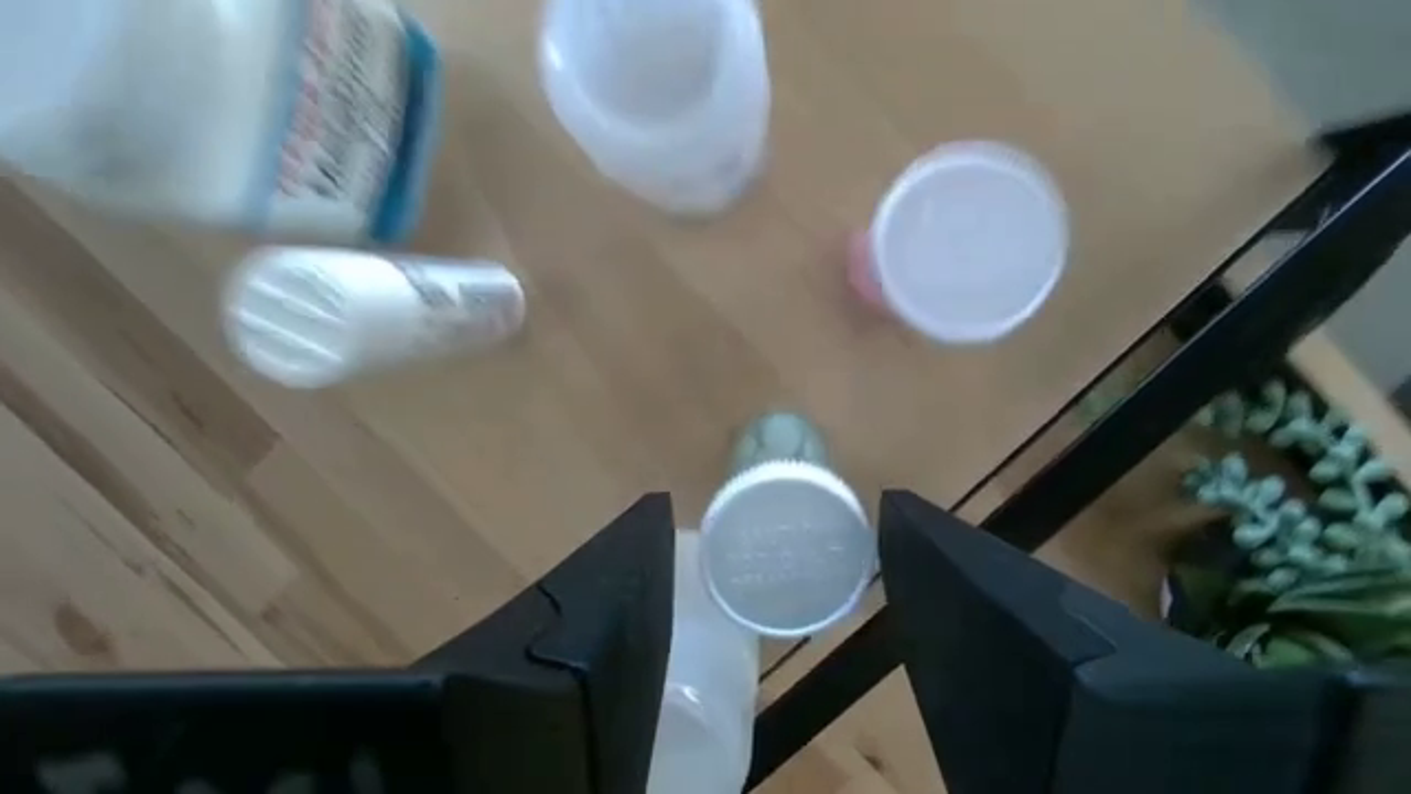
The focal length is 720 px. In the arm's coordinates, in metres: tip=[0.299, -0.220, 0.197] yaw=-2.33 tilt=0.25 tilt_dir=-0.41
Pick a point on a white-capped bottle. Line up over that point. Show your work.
White-capped bottle: at (785, 548)
Going straight down, the gripper lands at: (790, 519)
Gap right in the image ≈ 0.000 m
Gap up in the image ≈ -0.004 m
Image right, in the arm's axes = (cos(yaw), sin(yaw)) = (cos(-2.33), sin(-2.33)) = (-0.688, -0.725)
Image up, in the arm's axes = (-sin(yaw), cos(yaw)) = (0.725, -0.688)
Move = gap right × image right + gap up × image up = 0.000 × (-0.688, -0.725) + (-0.004) × (0.725, -0.688) = (-0.003, 0.003) m
Goal = tip + move = (0.299, -0.220) + (-0.003, 0.003) = (0.296, -0.217) m
Distance to move = √((-0.003)² + 0.003²) = 0.004 m
Already lined up (within 0.02 m)? 0.004 < 0.02, so yes
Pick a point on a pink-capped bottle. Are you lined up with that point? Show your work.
Pink-capped bottle: at (968, 243)
Going straight down, the gripper lands at: (790, 519)
Gap right in the image ≈ 0.024 m
Gap up in the image ≈ 0.041 m
Image right, in the arm's axes = (cos(yaw), sin(yaw)) = (cos(-2.33), sin(-2.33)) = (-0.688, -0.725)
Image up, in the arm's axes = (-sin(yaw), cos(yaw)) = (0.725, -0.688)
Move = gap right × image right + gap up × image up = 0.024 × (-0.688, -0.725) + 0.041 × (0.725, -0.688) = (0.013, -0.046) m
Goal = tip + move = (0.299, -0.220) + (0.013, -0.046) = (0.312, -0.266) m
Distance to move = √(0.013² + (-0.046)²) = 0.048 m
Lined up (within 0.02 m)? 0.048 ≥ 0.02, so no
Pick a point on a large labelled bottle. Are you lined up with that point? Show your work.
Large labelled bottle: at (210, 111)
Going straight down, the gripper lands at: (790, 519)
Gap right in the image ≈ -0.079 m
Gap up in the image ≈ 0.059 m
Image right, in the arm's axes = (cos(yaw), sin(yaw)) = (cos(-2.33), sin(-2.33)) = (-0.688, -0.725)
Image up, in the arm's axes = (-sin(yaw), cos(yaw)) = (0.725, -0.688)
Move = gap right × image right + gap up × image up = -0.079 × (-0.688, -0.725) + 0.059 × (0.725, -0.688) = (0.097, 0.017) m
Goal = tip + move = (0.299, -0.220) + (0.097, 0.017) = (0.396, -0.203) m
Distance to move = √(0.097² + 0.017²) = 0.098 m
Lined up (within 0.02 m)? 0.098 ≥ 0.02, so no
